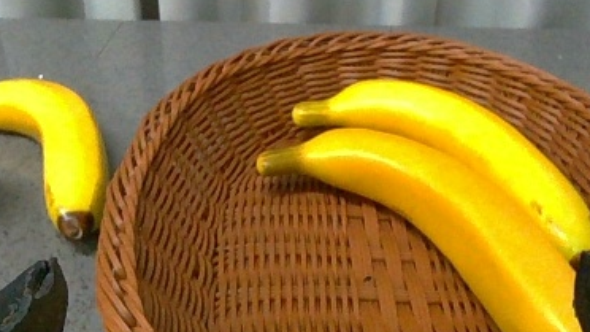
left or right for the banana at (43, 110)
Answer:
left
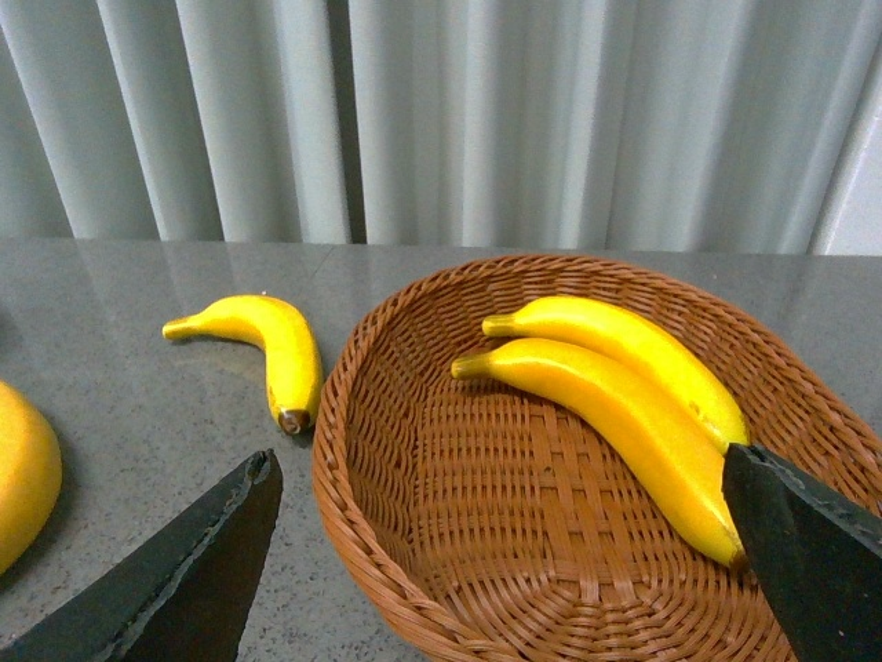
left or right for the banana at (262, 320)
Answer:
left
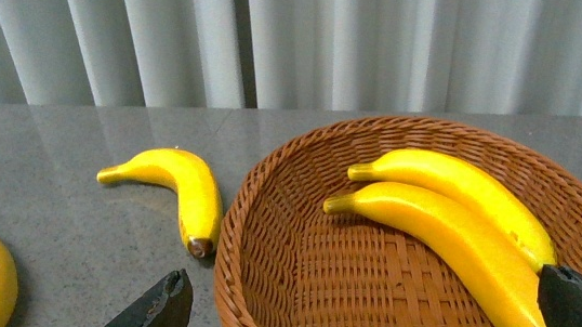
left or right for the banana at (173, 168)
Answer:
left
